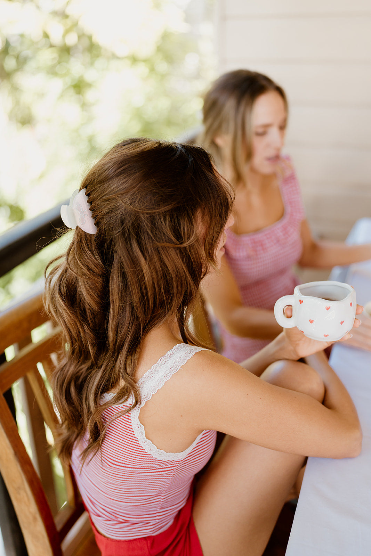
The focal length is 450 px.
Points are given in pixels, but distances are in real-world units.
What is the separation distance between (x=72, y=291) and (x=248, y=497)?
0.50 metres

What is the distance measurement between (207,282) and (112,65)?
446cm

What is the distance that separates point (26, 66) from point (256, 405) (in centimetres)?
451

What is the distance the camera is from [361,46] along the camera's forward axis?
1978 mm

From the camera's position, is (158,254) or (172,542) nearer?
(158,254)

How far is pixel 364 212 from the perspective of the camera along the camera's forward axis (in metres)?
2.33

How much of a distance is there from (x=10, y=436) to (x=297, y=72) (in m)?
1.99

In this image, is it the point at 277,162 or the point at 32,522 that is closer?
the point at 32,522

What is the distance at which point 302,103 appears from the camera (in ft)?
7.13

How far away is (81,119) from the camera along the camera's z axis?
4727 millimetres

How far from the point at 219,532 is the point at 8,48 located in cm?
452

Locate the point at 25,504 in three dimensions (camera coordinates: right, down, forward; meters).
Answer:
(-0.30, 0.42, 0.85)

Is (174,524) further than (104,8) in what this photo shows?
No

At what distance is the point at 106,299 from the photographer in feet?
2.56

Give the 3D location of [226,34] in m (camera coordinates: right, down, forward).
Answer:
(0.19, -1.13, 2.10)

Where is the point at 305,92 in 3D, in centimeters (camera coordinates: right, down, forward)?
(57, -88, 215)

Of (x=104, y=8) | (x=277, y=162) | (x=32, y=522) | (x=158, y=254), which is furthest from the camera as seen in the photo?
(x=104, y=8)

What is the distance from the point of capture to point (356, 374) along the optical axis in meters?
0.96

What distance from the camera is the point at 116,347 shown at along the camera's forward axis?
0.76m

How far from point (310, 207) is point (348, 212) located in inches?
7.6

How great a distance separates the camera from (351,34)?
1.97 meters

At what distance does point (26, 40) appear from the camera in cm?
421

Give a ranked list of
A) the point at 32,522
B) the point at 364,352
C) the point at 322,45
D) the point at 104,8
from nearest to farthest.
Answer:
1. the point at 32,522
2. the point at 364,352
3. the point at 322,45
4. the point at 104,8
